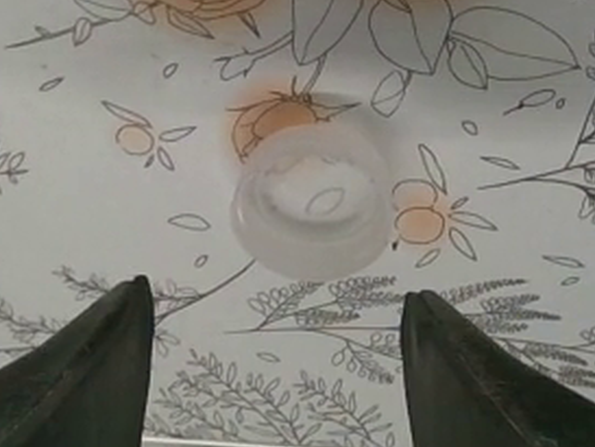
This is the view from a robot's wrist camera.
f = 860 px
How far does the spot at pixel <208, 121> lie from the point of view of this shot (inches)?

Its depth is about 6.9 in.

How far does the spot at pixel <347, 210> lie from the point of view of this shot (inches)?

Its depth is about 7.3 in.

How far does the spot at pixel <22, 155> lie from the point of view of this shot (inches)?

Its depth is about 7.2 in.

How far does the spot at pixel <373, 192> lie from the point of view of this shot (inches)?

Its depth is about 7.2 in.

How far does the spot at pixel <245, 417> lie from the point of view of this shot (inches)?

Its depth is about 9.0 in.

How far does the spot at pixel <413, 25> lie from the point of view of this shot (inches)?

Its depth is about 6.3 in.

